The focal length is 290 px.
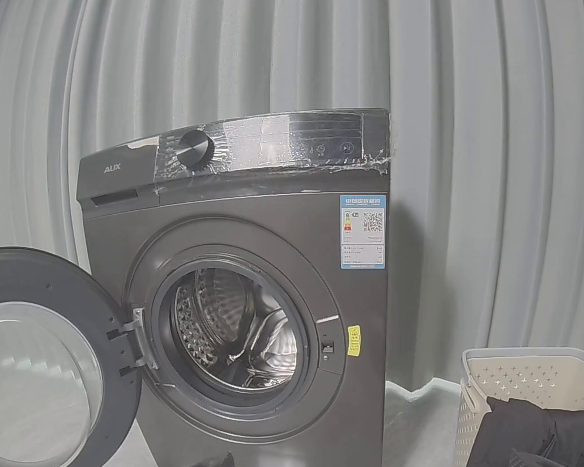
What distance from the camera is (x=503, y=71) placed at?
80.9 cm

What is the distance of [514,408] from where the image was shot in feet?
1.160

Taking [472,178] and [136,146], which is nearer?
[136,146]

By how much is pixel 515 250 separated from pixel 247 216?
946 millimetres

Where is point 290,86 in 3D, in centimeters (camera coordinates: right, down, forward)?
(-2.0, -49.9, 100.0)

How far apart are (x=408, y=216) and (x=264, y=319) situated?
571 millimetres

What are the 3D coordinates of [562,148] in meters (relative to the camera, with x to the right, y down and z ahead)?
(0.948, -0.385, 0.808)

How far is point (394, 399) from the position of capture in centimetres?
94.4

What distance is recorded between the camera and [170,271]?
1.777 ft

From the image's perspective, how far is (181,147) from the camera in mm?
490

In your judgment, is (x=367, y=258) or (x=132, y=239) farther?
(x=132, y=239)

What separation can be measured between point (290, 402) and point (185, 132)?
516mm

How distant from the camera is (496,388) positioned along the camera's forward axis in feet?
1.906

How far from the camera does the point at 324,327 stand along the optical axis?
0.475 meters

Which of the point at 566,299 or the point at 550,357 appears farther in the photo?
the point at 566,299

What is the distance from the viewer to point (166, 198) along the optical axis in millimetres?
518

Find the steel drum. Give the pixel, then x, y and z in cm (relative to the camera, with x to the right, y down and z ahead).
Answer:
[235,322], at (-17.3, 25.5, 85.9)

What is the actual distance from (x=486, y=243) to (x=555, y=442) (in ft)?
2.294
